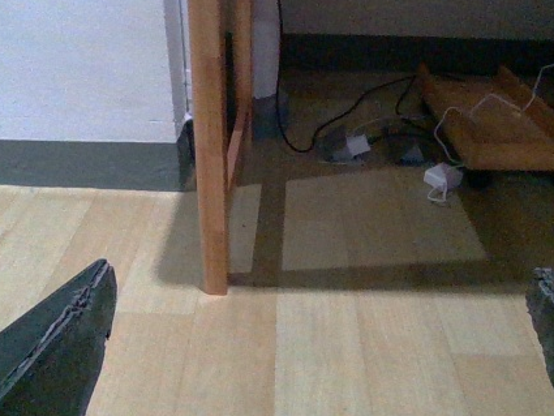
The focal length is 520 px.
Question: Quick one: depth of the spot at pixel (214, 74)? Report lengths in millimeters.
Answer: About 614 mm.

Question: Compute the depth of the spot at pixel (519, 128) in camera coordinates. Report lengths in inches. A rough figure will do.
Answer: About 48 in.

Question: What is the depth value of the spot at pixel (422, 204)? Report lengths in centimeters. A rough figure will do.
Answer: About 102 cm.

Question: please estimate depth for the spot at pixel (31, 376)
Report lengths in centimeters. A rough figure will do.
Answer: About 7 cm.

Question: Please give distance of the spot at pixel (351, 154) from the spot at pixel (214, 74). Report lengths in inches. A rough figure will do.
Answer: About 24 in.

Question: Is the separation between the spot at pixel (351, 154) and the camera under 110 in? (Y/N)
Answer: Y.

